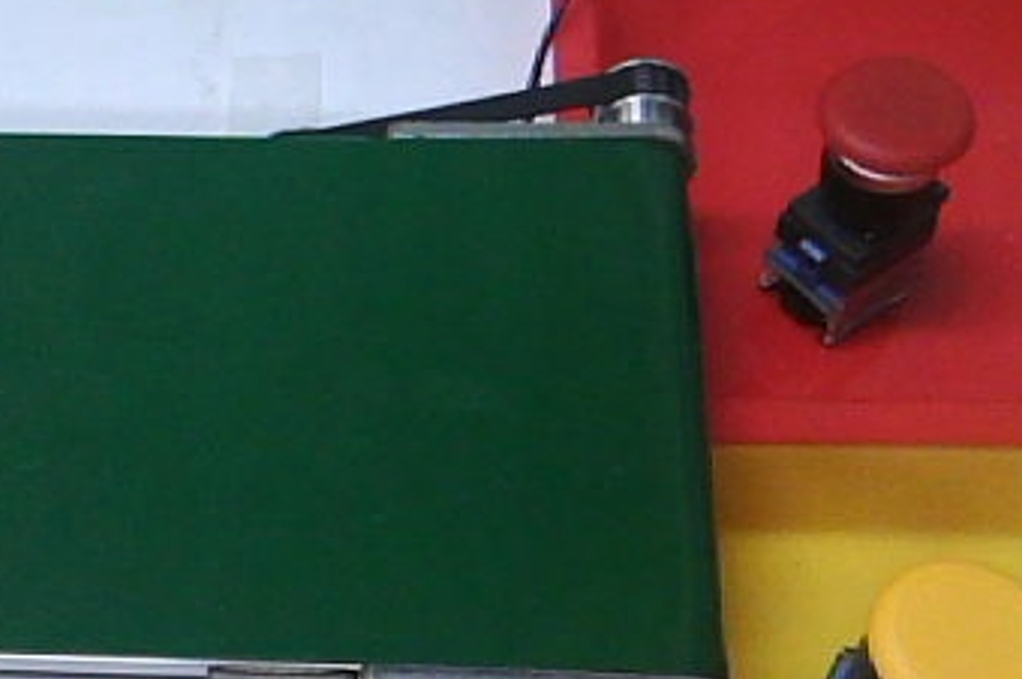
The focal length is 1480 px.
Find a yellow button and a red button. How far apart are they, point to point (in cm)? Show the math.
Yellow button: pixel (963, 641), depth ≈ 30.2 cm
Red button: pixel (897, 115), depth ≈ 37.1 cm
Difference across the image ≈ 12.3 cm
Depth difference = 37.1 - 30.2 = 6.9 cm
Total distance = √(difference across the image² + depth difference²) = √(12.3² + 6.9²) = 14.1 cm
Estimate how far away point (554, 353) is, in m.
0.35
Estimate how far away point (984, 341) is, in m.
0.43
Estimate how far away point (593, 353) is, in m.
0.35
